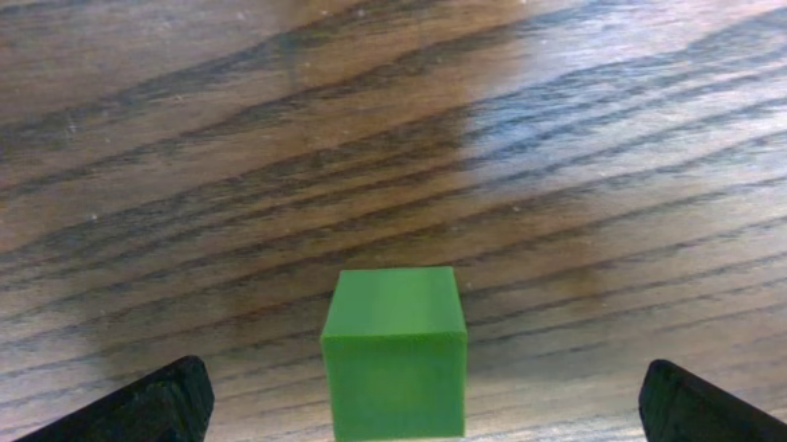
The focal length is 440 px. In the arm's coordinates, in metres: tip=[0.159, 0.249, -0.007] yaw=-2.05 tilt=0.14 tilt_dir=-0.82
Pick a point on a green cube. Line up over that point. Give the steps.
Green cube: pixel (395, 352)
Where the gripper would land: (429, 381)
Gap right in the picture ≈ -0.008 m
Gap up in the picture ≈ 0.017 m
Picture right, in the arm's axes = (cos(yaw), sin(yaw)) = (cos(-2.05), sin(-2.05)) = (-0.461, -0.887)
Picture up, in the arm's axes = (-sin(yaw), cos(yaw)) = (0.887, -0.461)
Move = gap right × picture right + gap up × picture up = -0.008 × (-0.461, -0.887) + 0.017 × (0.887, -0.461) = (0.019, -0.001) m
Goal = tip + move = (0.159, 0.249) + (0.019, -0.001) = (0.178, 0.248) m
Length of the move = √(0.019² + (-0.001)²) = 0.019 m
Lined up before moving (within 0.02 m)? 0.019 < 0.02, so yes
